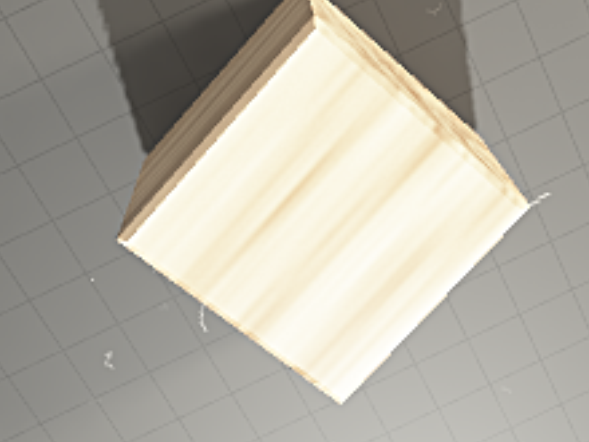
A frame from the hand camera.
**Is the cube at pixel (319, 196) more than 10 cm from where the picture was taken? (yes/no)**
yes

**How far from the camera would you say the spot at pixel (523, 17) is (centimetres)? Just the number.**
22.8

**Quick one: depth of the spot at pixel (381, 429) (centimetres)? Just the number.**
26.1

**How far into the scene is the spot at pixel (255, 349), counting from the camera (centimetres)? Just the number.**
25.2

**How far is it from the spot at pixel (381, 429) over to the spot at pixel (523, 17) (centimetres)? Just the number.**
10.4

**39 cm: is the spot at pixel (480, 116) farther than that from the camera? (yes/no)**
no

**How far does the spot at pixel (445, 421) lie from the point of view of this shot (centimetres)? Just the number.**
26.1

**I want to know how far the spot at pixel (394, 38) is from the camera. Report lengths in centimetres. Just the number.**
22.9

